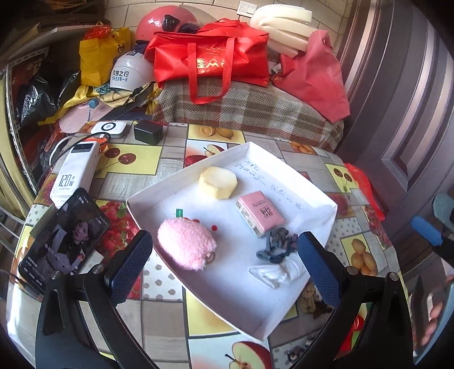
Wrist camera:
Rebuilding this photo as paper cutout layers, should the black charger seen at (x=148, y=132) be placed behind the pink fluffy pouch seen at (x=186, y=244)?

yes

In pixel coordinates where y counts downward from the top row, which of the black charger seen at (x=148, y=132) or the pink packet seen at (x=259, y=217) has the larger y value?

the pink packet

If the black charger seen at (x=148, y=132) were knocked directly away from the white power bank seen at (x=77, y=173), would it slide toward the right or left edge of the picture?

right

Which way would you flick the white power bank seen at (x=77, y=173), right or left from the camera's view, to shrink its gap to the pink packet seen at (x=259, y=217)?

right

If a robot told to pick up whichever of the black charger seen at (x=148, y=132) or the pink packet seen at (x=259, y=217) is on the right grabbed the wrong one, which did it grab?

the black charger

